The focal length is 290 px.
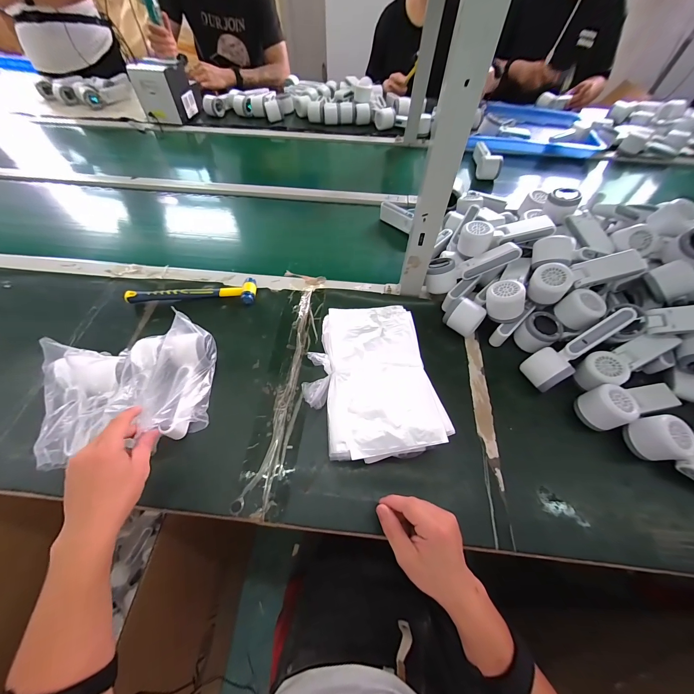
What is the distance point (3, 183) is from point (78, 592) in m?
2.131

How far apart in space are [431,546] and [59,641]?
0.356m

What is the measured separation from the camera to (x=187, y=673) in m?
0.611

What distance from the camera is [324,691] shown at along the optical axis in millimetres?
394

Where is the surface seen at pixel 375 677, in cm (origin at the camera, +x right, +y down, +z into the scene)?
(3.8, 43.7, 38.5)

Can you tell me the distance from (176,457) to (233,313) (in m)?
0.266

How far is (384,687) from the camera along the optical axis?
1.225ft

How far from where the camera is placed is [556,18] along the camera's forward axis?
1.119m

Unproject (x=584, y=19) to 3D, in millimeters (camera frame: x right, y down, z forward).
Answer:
(927, -1279, 1138)

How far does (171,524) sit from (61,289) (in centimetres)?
52.0

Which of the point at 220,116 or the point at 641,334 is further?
the point at 220,116

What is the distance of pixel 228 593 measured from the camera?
0.813 meters

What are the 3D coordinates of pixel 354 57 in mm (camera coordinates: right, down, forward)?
(44, -1686, 1700)

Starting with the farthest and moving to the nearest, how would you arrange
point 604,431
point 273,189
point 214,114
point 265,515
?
point 214,114, point 273,189, point 604,431, point 265,515

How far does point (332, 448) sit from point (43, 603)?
0.305 m

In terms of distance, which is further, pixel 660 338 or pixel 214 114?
pixel 214 114

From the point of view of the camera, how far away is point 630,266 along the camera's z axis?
473mm

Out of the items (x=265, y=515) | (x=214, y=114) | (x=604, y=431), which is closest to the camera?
(x=265, y=515)

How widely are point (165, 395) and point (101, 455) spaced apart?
117mm

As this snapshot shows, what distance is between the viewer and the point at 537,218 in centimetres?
54.8

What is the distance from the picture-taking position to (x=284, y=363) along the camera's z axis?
1.663 feet

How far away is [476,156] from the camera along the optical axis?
88.2 centimetres
